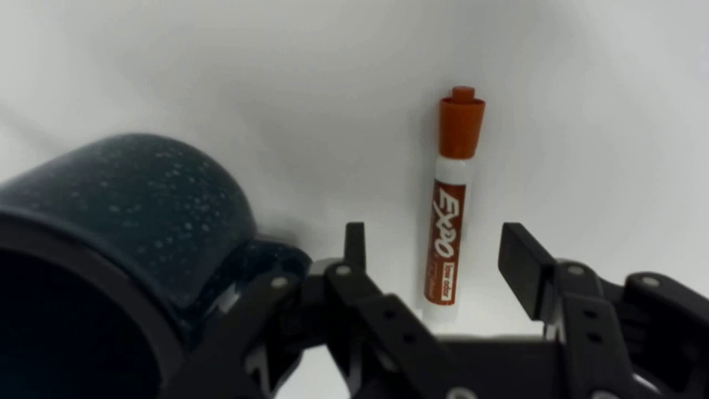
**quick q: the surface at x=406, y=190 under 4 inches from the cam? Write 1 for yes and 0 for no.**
0

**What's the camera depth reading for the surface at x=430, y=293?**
Roughly 8.0 inches.

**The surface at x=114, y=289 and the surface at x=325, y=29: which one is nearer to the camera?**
the surface at x=114, y=289

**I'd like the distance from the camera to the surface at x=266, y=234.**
Approximately 7.9 inches.

